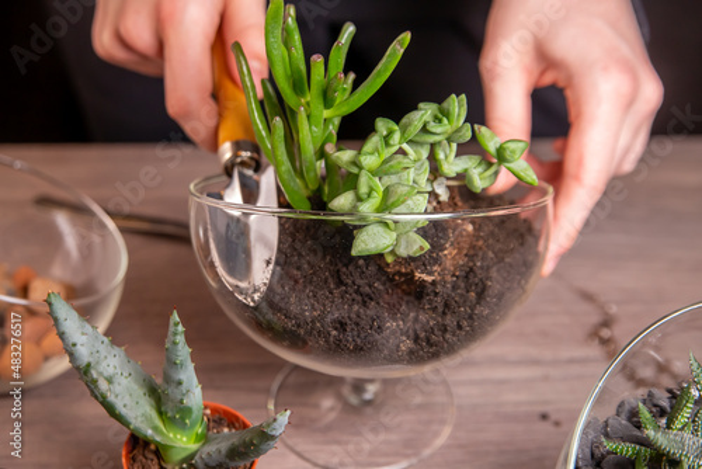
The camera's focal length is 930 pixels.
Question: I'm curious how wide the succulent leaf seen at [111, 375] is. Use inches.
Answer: 0.8

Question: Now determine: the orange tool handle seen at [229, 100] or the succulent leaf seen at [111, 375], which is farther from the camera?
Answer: orange tool handle

